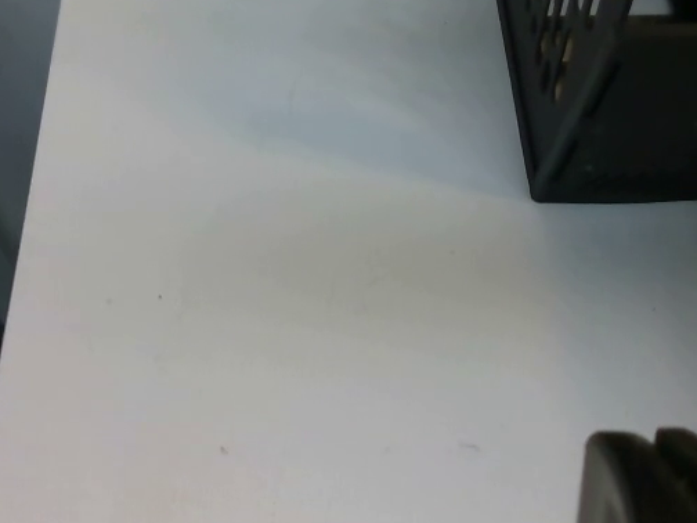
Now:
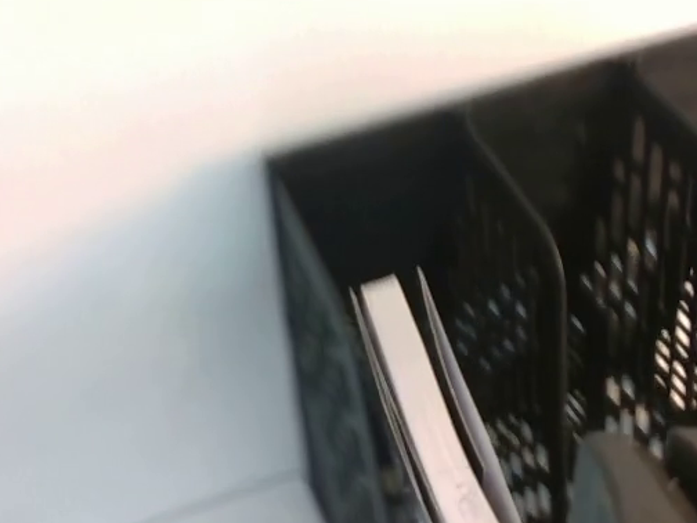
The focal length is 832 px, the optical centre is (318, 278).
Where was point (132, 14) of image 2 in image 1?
out of view
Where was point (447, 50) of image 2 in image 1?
out of view
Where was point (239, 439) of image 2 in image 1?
out of view
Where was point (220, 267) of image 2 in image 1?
out of view
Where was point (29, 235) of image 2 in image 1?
out of view
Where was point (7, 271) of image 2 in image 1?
out of view
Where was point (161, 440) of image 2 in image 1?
out of view
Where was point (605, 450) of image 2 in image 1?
on the gripper
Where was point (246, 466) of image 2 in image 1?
out of view
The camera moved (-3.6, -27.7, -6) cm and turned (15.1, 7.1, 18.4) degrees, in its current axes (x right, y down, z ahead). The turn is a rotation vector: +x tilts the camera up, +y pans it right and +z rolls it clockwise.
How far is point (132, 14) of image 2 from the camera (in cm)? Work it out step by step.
In image 1: out of view, so can't triangulate
Estimated depth ≈ 33.2 cm
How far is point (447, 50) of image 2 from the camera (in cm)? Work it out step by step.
In image 1: out of view, so can't triangulate
Estimated depth ≈ 40.4 cm
